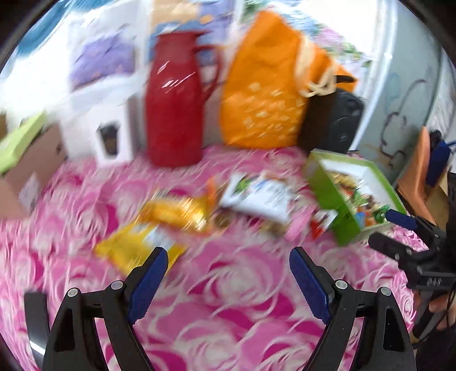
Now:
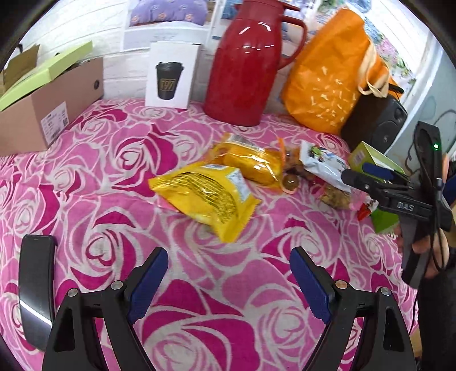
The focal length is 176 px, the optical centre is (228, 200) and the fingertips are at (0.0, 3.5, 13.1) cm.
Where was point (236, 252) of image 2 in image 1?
[166, 296]
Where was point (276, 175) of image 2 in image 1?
[203, 220]
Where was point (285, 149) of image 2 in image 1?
[214, 189]
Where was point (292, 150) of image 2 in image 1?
[222, 188]
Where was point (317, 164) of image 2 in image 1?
[238, 203]
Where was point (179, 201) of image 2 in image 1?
[117, 260]
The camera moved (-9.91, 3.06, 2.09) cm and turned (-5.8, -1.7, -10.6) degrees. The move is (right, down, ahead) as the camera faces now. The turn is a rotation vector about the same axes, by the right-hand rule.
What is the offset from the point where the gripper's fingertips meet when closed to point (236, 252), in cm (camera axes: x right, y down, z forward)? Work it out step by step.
In image 1: (166, 296)
Lens distortion: too large to triangulate
Depth by eye ≈ 17.6 cm
Right of the camera ≈ 0.8 cm
Down from the camera ≈ 5.4 cm
Offset = (right, down, depth) − fingertips = (0.8, 5.4, 17.6) − (0.0, 3.5, 13.1) = (0.8, 1.9, 4.5) cm
Between the fingers? no
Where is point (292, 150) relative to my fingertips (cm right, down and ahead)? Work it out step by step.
In image 1: (222, 188)
Lens distortion: too large to triangulate
Depth by eye ≈ 26.4 cm
Right of the camera ≈ 10.4 cm
Down from the camera ≈ -8.1 cm
Offset = (right, down, depth) − fingertips = (10.4, -8.1, 26.4) − (0.0, 3.5, 13.1) = (10.4, -11.6, 13.3) cm
Between the fingers? no
